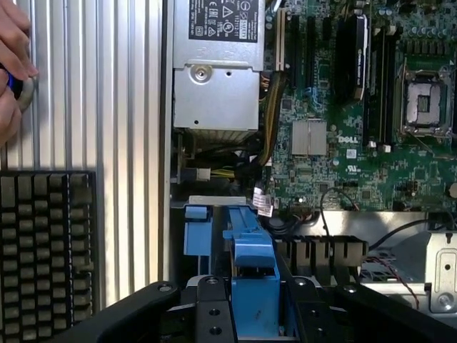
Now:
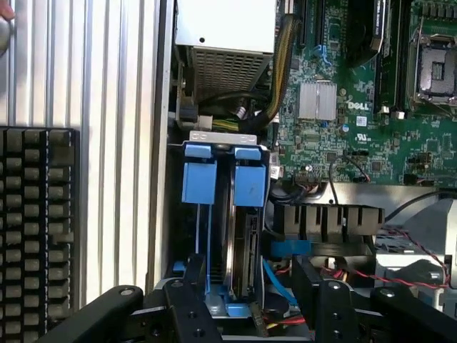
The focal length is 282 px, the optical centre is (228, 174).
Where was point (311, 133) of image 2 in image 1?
[304, 167]
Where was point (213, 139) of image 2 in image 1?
[208, 202]
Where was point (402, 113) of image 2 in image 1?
[389, 147]
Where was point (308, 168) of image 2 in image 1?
[301, 200]
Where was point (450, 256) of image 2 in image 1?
[430, 283]
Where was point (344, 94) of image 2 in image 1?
[334, 130]
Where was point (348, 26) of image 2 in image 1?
[335, 68]
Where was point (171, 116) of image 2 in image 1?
[172, 182]
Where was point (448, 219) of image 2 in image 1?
[428, 251]
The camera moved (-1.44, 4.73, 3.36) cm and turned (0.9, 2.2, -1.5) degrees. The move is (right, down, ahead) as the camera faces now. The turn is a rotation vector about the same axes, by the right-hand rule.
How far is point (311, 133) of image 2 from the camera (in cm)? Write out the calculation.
Same point in image 1: (304, 167)
Lens distortion: small
With the camera's turn undone = (304, 167) rotated by (-0.9, -2.2, 1.5) degrees = (293, 173)
Parallax in y = 173 − 133 = 40 px
Pixels from centre = 173 − 174 = -1 px
Depth = (focal length × move down − pixels from centre × move ahead) / parallax = (282 × 4.73 − (-1) × 3.36) / 40 = (1333.86 − (-3.36)) / 40 = 1337.22 / 40 = 33.4 cm
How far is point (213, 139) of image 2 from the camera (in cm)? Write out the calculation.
Same point in image 1: (208, 202)
Lens distortion: small
With the camera's turn undone = (208, 202) rotated by (-0.9, -2.2, 1.5) degrees = (196, 206)
Parallax in y = 206 − 139 = 67 px
Pixels from centre = 206 − 174 = 32 px
Depth = (focal length × move down − pixels from centre × move ahead) / parallax = (282 × 4.73 − 32 × 3.36) / 67 = (1333.86 − 107.52) / 67 = 1226.34 / 67 = 18.3 cm
